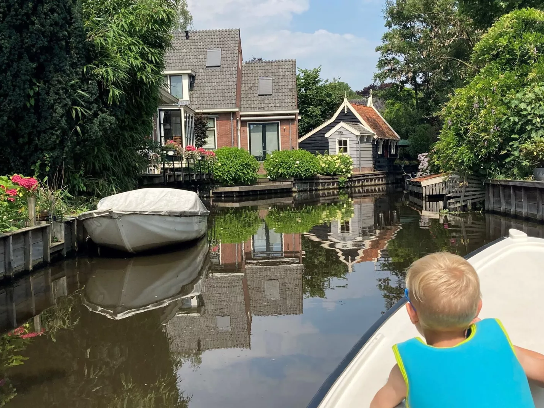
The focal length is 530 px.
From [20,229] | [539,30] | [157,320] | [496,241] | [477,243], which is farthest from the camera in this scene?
[539,30]

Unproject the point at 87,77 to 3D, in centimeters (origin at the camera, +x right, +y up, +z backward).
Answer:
(-396, 271, -1138)

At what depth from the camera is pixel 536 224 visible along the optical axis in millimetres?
12605

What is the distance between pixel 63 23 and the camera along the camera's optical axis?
10.6m

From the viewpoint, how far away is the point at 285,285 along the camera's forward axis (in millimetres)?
7697

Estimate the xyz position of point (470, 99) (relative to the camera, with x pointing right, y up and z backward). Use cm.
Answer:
(617, 326, -1630)

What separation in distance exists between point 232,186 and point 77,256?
654 inches

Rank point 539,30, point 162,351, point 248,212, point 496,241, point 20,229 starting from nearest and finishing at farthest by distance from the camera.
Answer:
point 496,241 → point 162,351 → point 20,229 → point 539,30 → point 248,212

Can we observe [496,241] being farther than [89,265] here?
No

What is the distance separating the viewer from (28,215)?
9.07 meters

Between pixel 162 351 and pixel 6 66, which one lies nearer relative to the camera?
pixel 162 351

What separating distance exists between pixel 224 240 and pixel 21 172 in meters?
4.55

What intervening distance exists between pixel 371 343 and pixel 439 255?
1136 mm

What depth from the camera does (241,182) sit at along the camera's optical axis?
1078 inches

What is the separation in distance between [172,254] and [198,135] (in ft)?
73.4

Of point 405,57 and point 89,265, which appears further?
point 405,57

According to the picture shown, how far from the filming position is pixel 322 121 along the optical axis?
43.0 m

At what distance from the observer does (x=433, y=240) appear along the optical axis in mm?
10879

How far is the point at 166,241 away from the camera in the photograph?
1039 centimetres

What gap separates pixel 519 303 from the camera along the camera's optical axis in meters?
3.23

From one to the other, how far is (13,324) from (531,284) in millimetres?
5463

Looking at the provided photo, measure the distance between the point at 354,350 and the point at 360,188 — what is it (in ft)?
100

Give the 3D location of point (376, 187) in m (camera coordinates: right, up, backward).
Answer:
(6.76, 1.04, -33.84)
